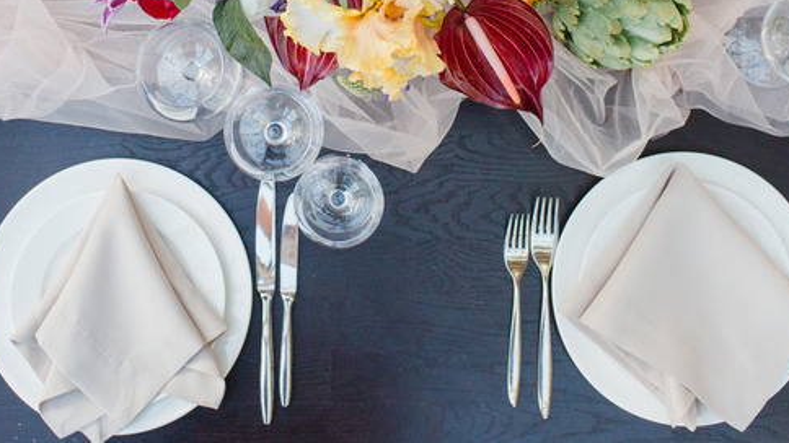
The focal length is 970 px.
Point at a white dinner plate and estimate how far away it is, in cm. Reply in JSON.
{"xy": [612, 219], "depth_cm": 92.9}
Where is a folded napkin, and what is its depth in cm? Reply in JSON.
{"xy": [693, 307], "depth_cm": 91.6}
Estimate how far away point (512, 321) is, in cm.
93.8
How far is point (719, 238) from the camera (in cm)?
91.0
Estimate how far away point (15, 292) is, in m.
0.933
